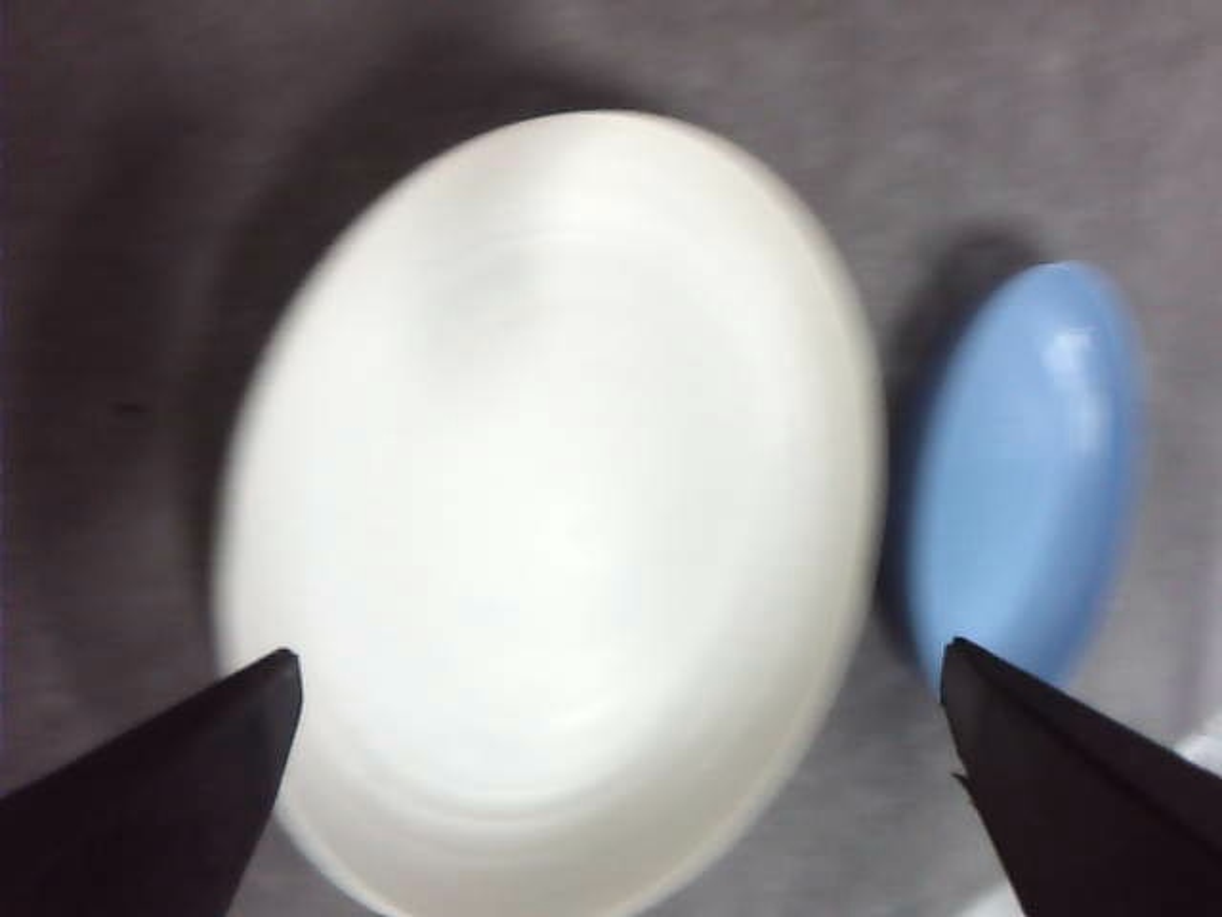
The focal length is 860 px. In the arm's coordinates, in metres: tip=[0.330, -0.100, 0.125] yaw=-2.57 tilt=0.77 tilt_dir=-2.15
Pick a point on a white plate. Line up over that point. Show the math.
White plate: pixel (548, 507)
Going straight down, the gripper lands at: (342, 568)
Gap right in the image ≈ 0.057 m
Gap up in the image ≈ 0.010 m
Image right, in the arm's axes = (cos(yaw), sin(yaw)) = (cos(-2.57), sin(-2.57)) = (-0.841, -0.541)
Image up, in the arm's axes = (-sin(yaw), cos(yaw)) = (0.541, -0.841)
Move = gap right · image right + gap up · image up = 0.057 · (-0.841, -0.541) + 0.010 · (0.541, -0.841) = (-0.043, -0.039) m
New position = tip + move = (0.330, -0.100) + (-0.043, -0.039) = (0.287, -0.139) m
Distance to move = √((-0.043)² + (-0.039)²) = 0.058 m
Lined up to begin with (within 0.02 m)? 0.058 ≥ 0.02, so no
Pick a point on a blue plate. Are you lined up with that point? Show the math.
Blue plate: pixel (1016, 507)
Going straight down, the gripper lands at: (342, 568)
Gap right in the image ≈ 0.321 m
Gap up in the image ≈ -0.014 m, after correcting for the viewing angle (in raw pixels, the point is above the landing spot)
Image right, in the arm's axes = (cos(yaw), sin(yaw)) = (cos(-2.57), sin(-2.57)) = (-0.841, -0.541)
Image up, in the arm's axes = (-sin(yaw), cos(yaw)) = (0.541, -0.841)
Move = gap right · image right + gap up · image up = 0.321 · (-0.841, -0.541) + (-0.014) · (0.541, -0.841) = (-0.278, -0.162) m
New position = tip + move = (0.330, -0.100) + (-0.278, -0.162) = (0.052, -0.262) m
Distance to move = √((-0.278)² + (-0.162)²) = 0.322 m
Lined up (within 0.02 m)? 0.322 ≥ 0.02, so no
